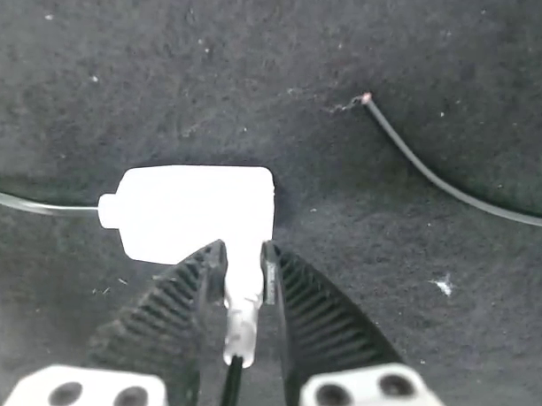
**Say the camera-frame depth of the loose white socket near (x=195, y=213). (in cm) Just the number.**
13.5

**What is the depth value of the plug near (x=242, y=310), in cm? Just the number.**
11.7

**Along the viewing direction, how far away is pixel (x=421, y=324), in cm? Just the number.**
18.0

